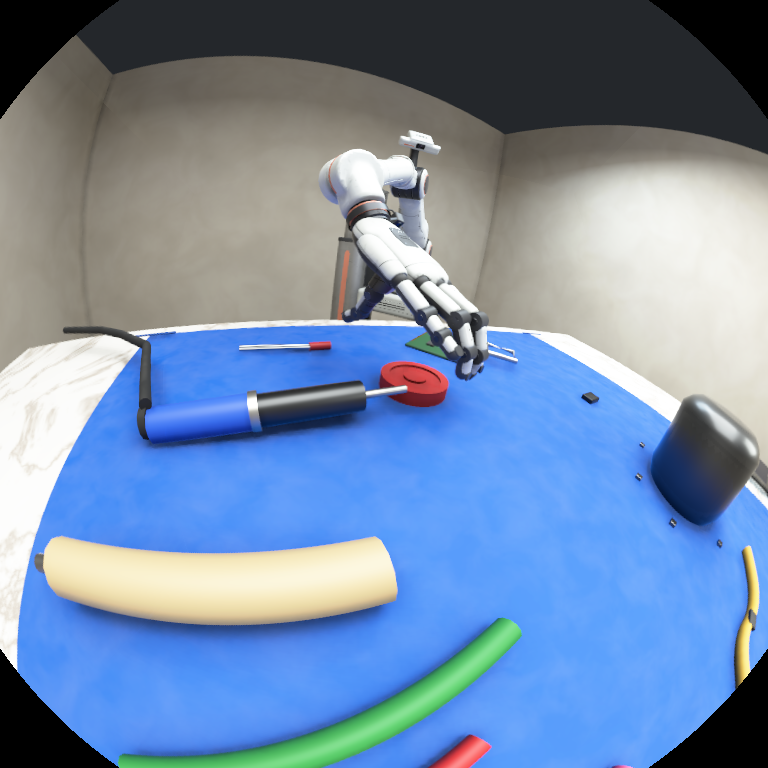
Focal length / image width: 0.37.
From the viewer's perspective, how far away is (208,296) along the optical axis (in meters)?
1.920

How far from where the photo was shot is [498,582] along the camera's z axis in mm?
170

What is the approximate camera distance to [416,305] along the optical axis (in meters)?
0.294

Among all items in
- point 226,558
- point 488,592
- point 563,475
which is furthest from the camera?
point 563,475

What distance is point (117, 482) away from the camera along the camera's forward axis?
0.172m

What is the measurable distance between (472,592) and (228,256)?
2427mm

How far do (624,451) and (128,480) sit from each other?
68.5 cm

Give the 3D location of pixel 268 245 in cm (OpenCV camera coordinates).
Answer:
(-93.0, -111.5, 194.2)

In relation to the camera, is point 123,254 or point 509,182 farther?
point 509,182

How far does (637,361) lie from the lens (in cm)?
147.9

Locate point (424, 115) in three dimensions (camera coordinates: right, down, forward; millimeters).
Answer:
(380, -2516, 1758)

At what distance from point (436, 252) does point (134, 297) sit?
9.309ft

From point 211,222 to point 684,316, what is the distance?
352.0 cm

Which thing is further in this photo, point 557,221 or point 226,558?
point 557,221

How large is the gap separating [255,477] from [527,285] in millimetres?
2812

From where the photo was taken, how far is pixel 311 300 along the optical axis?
91.99 inches

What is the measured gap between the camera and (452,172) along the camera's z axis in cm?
217.9

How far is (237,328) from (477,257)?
115.10 inches

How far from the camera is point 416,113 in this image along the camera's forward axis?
172.7 centimetres

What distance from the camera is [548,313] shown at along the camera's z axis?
2199 millimetres

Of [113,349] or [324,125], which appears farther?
[324,125]

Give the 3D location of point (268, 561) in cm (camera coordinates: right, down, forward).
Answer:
(-6.5, 10.0, 12.7)

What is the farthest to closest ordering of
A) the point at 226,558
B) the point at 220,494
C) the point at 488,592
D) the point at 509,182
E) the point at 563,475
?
1. the point at 509,182
2. the point at 563,475
3. the point at 220,494
4. the point at 488,592
5. the point at 226,558
